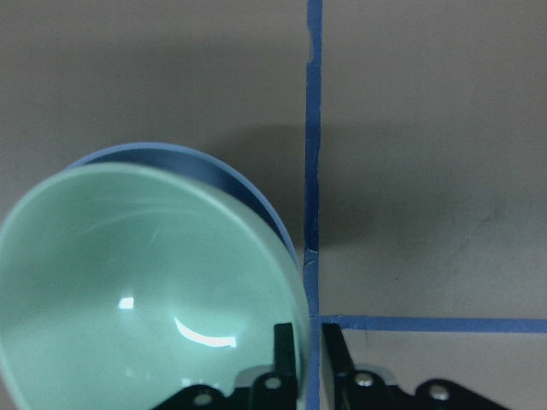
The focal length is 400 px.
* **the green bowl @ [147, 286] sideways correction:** 0.088 m to the left
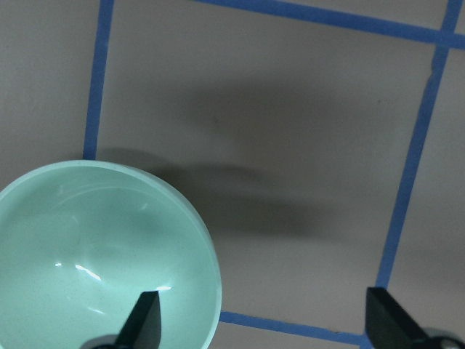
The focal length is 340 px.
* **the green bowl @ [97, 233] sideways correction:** 0.114 m to the left
